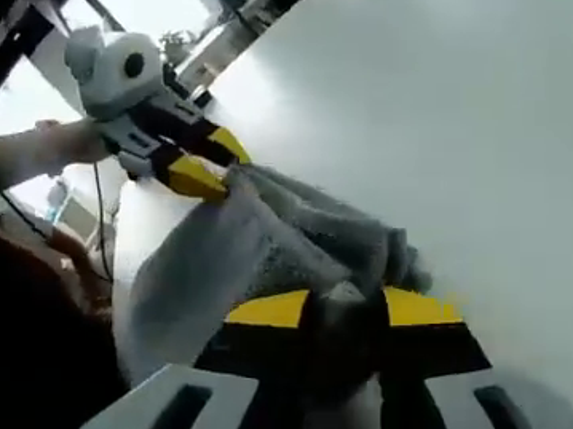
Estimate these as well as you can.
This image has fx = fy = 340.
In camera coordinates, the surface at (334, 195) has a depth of 0.227 metres.
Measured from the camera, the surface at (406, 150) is 0.200 metres away.
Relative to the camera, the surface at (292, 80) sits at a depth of 0.419 metres.
